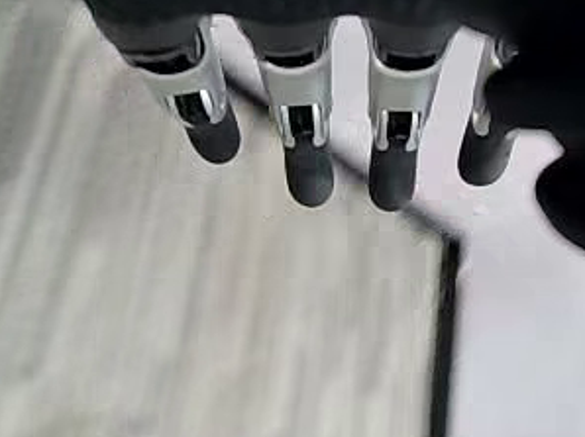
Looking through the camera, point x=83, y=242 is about 717 millimetres away.
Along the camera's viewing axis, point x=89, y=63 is 774 millimetres out.
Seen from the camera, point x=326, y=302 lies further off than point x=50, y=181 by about 264 millimetres.
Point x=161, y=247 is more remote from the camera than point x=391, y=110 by 633 millimetres.
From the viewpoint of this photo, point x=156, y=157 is 810 millimetres away.
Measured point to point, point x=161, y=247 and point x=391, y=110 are 663 millimetres apart.
